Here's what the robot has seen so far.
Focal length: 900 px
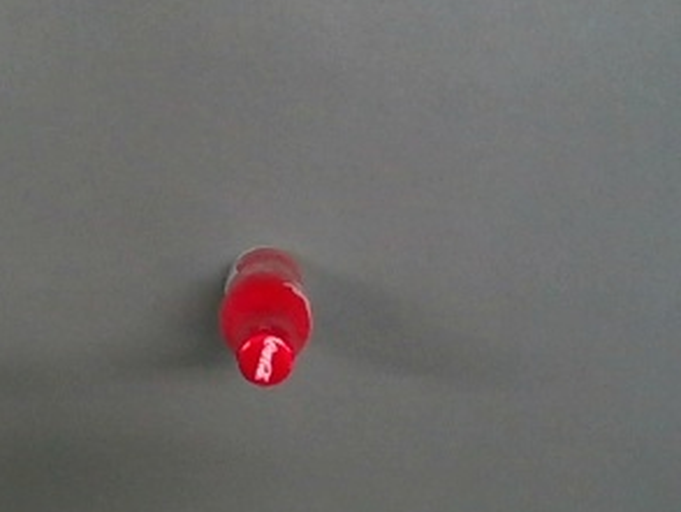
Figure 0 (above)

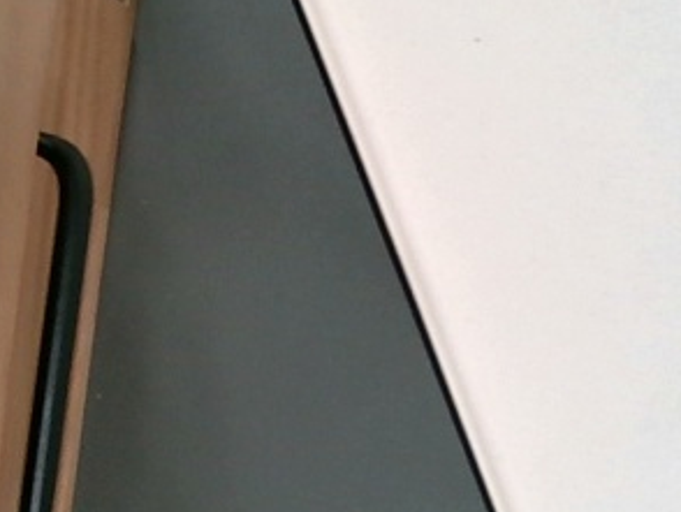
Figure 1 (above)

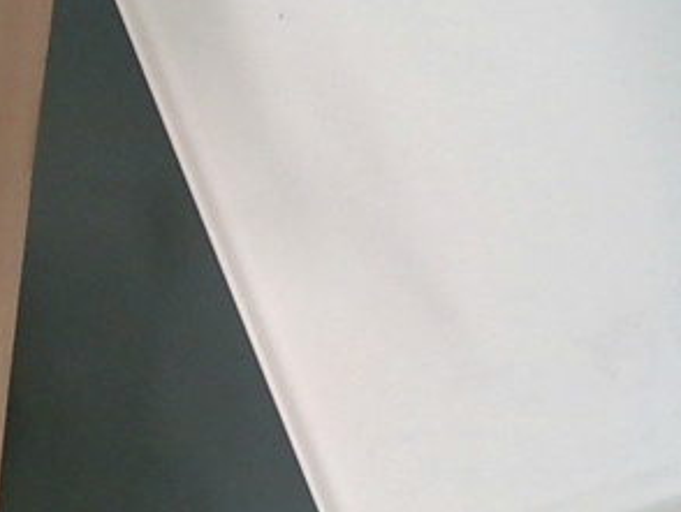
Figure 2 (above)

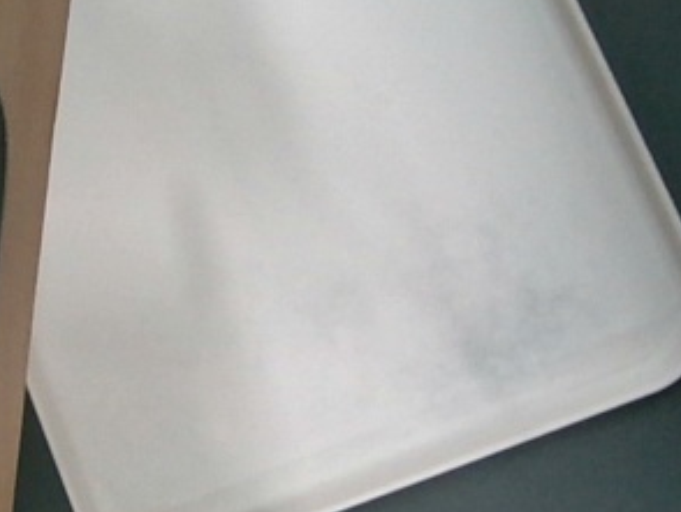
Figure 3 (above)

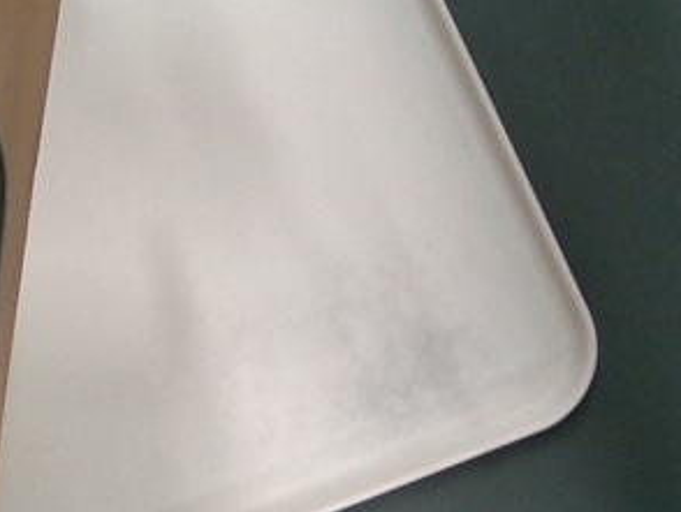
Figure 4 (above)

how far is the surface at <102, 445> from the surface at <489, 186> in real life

Best guess: 0.194 m.

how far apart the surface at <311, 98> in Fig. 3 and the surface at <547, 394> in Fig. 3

roughly 0.152 m

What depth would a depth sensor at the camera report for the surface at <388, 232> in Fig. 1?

About 0.366 m.

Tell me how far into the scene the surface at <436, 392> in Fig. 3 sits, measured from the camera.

The camera is 0.364 m from the surface at <436, 392> in Fig. 3.

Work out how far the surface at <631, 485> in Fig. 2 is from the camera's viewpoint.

0.361 m from the camera.

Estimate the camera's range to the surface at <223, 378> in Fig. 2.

That's 0.373 m.

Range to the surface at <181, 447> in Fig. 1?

Approximately 0.383 m.

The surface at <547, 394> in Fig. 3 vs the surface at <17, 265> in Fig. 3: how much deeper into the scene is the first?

That's about 0.149 m.

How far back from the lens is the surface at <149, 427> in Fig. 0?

The camera is 0.625 m from the surface at <149, 427> in Fig. 0.

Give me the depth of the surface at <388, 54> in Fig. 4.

It's 0.377 m away.

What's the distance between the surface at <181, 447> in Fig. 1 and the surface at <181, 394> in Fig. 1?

Somewhere around 0.023 m.

